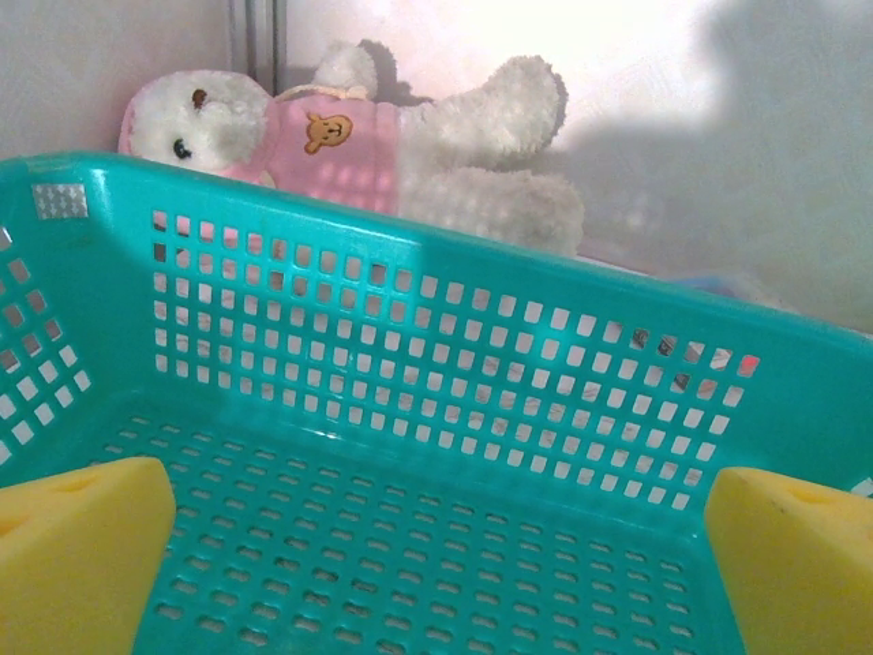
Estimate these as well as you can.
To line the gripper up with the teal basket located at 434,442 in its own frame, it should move 0.3 centimeters to the left and 9.1 centimeters down.
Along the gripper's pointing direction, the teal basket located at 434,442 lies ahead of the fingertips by 11.4 centimeters.
